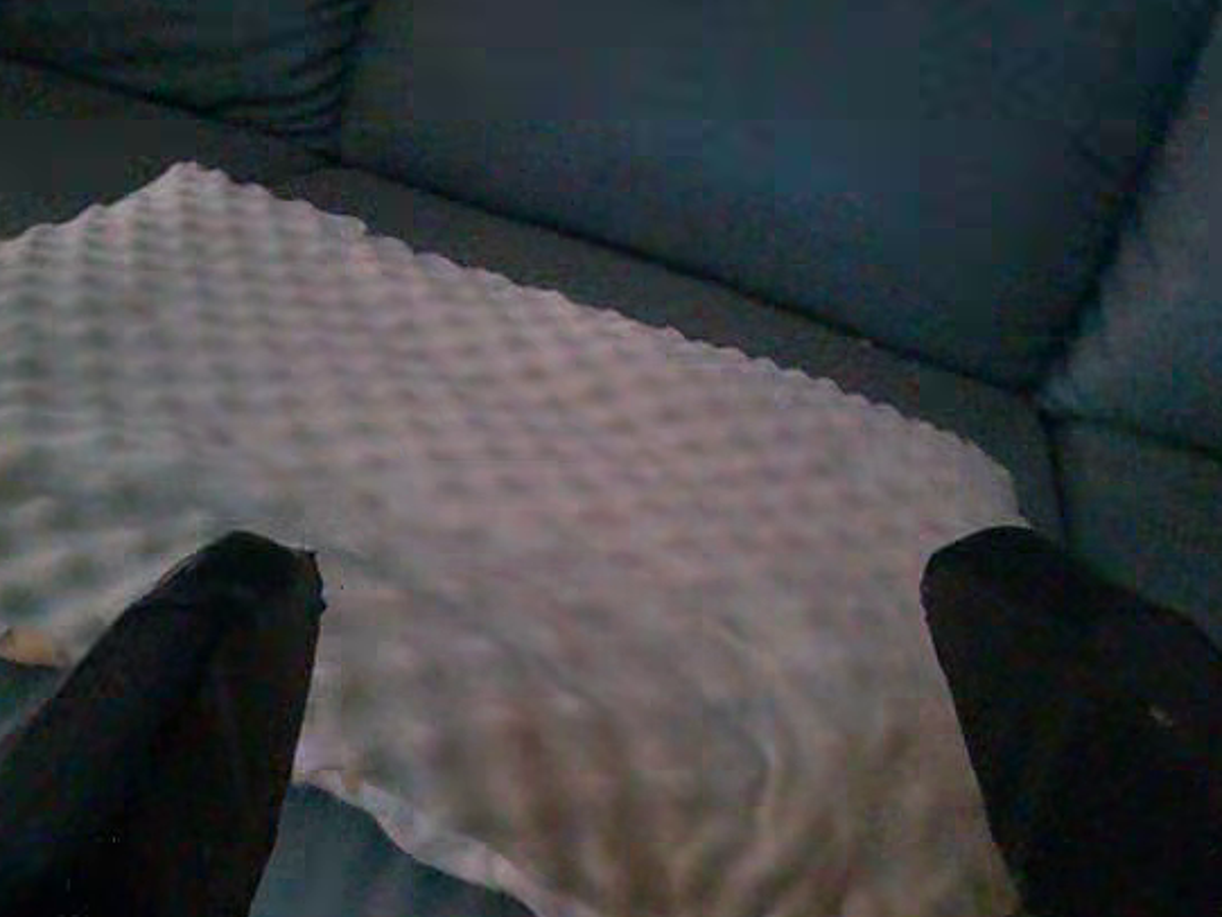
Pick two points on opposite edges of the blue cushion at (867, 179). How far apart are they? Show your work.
Actual span ≈ 47.0 cm
Opposite edges: (403, 179), (1132, 179)
Span in the image = 1132 - 403 = 729 px
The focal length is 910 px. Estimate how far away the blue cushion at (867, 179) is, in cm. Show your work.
Depth = focal length × actual span / span in the image = 910 × 47.0 / 729 = 58.7 cm
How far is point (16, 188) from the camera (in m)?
0.51
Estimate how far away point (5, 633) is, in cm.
24.2
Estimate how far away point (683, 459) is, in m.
0.32
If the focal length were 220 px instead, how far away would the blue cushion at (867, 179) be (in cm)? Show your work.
Depth = focal length × actual span / span in the image = 220 × 47.0 / 729 = 14.2 cm
